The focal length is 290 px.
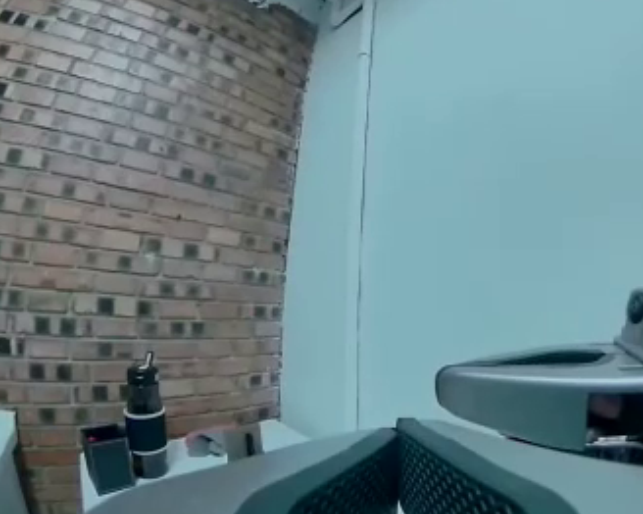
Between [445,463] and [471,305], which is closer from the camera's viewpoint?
[445,463]

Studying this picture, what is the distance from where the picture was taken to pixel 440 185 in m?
0.639

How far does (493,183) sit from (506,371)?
536 millimetres

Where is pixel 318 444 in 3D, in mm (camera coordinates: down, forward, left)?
(62, 89, 3)

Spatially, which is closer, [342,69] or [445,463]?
[445,463]

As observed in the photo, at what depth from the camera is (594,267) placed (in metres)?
0.350

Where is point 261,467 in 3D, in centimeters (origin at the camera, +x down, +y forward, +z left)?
(6.0, 7.5, 2.0)

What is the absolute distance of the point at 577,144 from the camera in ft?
1.297

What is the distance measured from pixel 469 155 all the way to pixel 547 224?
24.2 centimetres

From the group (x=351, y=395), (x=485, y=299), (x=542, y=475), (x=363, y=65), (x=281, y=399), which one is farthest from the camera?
(x=281, y=399)

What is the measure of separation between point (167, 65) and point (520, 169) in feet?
3.695

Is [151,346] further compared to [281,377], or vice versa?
[281,377]

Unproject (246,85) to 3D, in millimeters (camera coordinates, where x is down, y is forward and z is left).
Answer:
(-660, 1097, 311)

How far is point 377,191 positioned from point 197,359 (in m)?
0.757

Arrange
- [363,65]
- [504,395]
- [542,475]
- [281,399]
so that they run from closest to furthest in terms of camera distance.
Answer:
1. [542,475]
2. [504,395]
3. [363,65]
4. [281,399]

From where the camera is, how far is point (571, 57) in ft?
1.338

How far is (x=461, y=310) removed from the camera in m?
0.545

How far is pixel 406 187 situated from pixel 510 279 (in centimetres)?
35.8

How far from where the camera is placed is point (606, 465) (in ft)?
0.146

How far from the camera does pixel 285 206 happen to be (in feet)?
3.817

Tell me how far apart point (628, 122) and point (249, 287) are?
1.113 m

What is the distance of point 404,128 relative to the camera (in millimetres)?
763

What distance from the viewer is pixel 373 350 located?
72.3 centimetres
